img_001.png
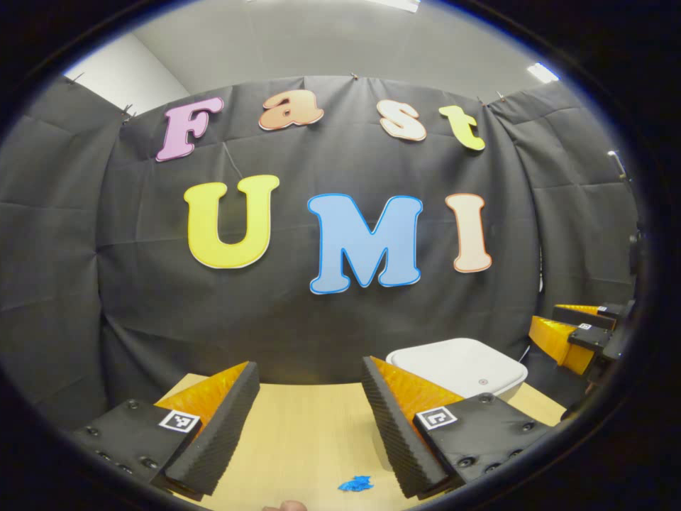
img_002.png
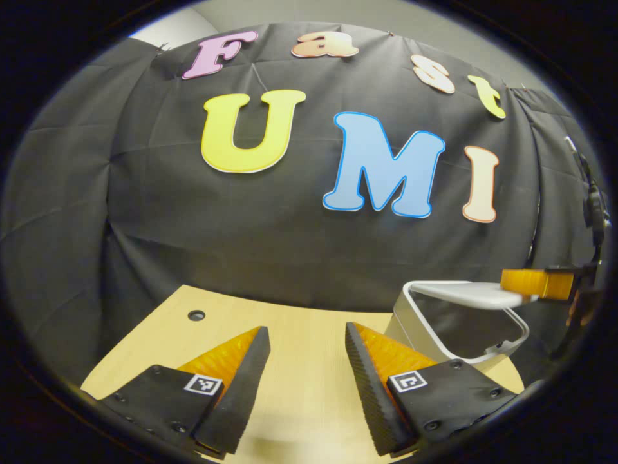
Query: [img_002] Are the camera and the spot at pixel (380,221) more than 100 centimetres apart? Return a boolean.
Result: False
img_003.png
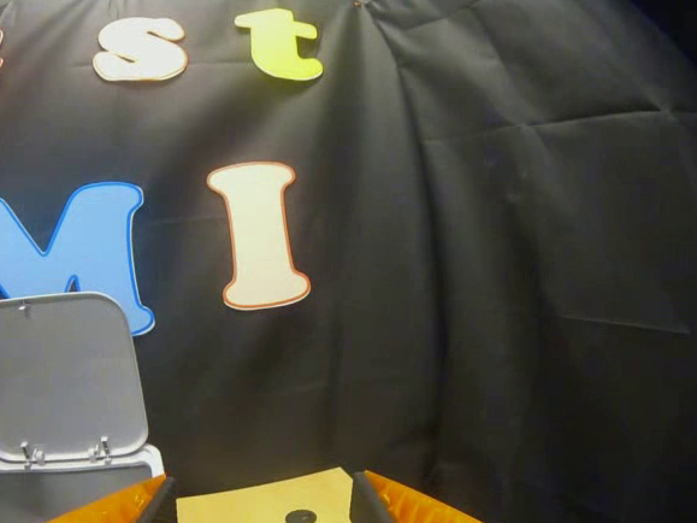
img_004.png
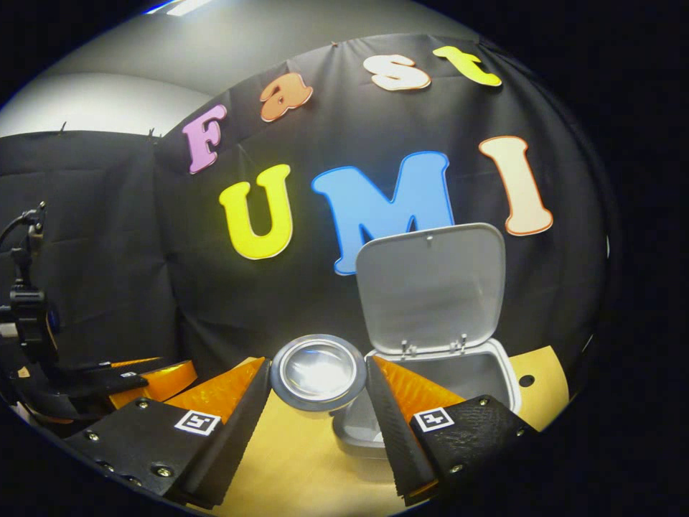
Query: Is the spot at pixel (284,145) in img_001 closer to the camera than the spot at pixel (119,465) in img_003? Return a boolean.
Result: False
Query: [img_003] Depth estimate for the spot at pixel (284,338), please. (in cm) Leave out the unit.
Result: 68.5
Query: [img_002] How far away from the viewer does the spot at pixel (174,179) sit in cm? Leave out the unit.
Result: 59.9
